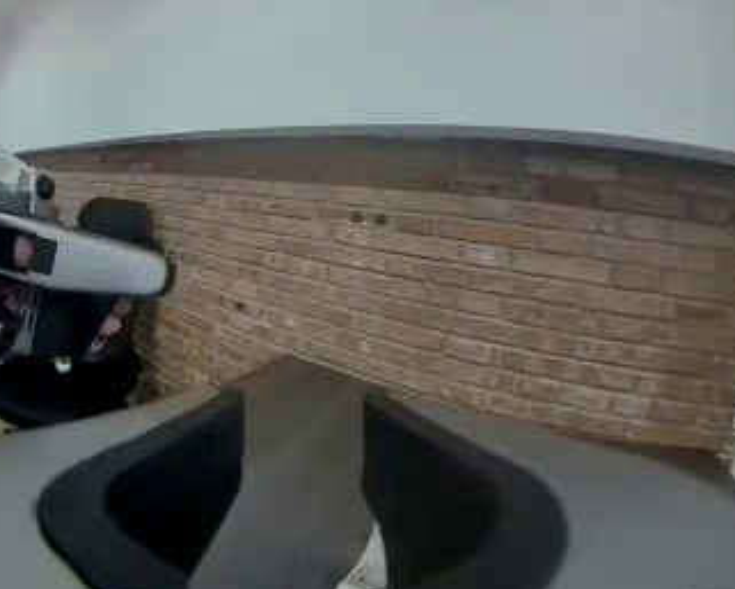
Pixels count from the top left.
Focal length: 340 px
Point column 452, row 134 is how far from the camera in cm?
77 centimetres

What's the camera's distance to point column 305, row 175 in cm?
100 centimetres

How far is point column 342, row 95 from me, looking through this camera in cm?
78 centimetres

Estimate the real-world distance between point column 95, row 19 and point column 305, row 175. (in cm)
181 centimetres

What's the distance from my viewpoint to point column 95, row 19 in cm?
119 centimetres

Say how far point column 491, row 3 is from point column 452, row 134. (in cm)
33 centimetres

